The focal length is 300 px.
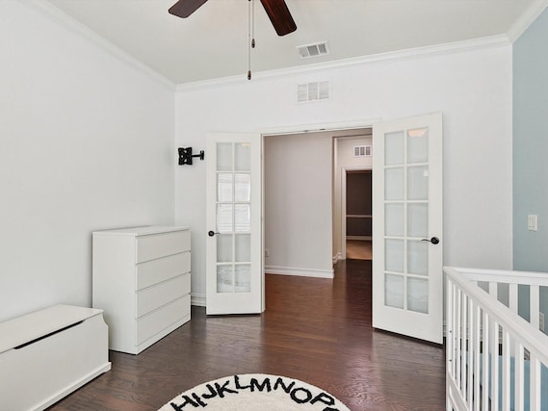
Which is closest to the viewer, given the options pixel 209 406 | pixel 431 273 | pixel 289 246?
pixel 209 406

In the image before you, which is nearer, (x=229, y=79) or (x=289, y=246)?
(x=229, y=79)

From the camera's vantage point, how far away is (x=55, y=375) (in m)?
1.87

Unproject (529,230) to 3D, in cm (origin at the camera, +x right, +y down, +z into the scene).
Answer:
(207, 20, 251)

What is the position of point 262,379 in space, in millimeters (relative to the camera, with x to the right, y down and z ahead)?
(-83, 1226, 2131)

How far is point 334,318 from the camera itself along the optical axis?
11.0 ft

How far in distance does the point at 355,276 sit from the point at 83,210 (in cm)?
422

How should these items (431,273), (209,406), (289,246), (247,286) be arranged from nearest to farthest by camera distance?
1. (209,406)
2. (431,273)
3. (247,286)
4. (289,246)

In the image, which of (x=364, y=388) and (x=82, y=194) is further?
(x=82, y=194)

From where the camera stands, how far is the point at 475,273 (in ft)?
5.74

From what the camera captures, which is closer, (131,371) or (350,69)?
(131,371)

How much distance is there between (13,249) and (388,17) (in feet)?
11.0

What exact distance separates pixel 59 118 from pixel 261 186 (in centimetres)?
201

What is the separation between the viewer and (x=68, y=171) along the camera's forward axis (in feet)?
8.07

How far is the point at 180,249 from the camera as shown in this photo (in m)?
3.12

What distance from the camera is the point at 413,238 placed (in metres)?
2.93

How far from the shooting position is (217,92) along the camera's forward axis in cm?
373

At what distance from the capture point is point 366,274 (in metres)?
5.40

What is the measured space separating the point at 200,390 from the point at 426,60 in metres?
3.48

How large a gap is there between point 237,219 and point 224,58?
1.75 metres

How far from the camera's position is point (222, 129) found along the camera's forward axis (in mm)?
3736

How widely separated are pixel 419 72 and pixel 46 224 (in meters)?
3.59

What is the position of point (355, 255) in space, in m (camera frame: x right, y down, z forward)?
(1.97, 1.21, 7.36)
